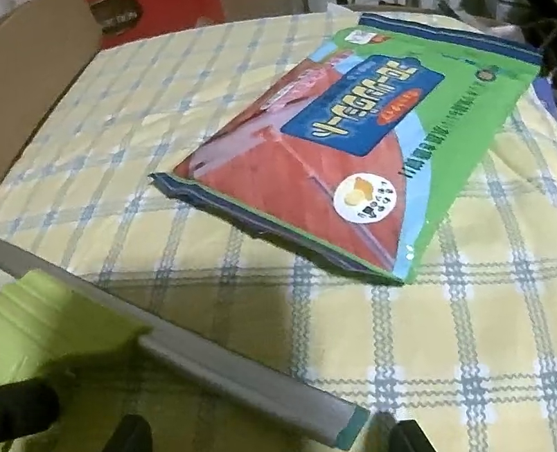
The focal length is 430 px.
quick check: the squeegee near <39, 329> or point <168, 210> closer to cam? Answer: The squeegee near <39, 329>.
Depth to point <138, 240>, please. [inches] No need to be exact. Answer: About 8 in.
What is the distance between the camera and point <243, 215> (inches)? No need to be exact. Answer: About 7 in.
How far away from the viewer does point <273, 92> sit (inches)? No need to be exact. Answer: About 9 in.
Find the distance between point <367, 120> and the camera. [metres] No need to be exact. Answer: About 0.20 m.
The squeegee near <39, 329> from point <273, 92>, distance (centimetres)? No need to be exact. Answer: About 18 cm.
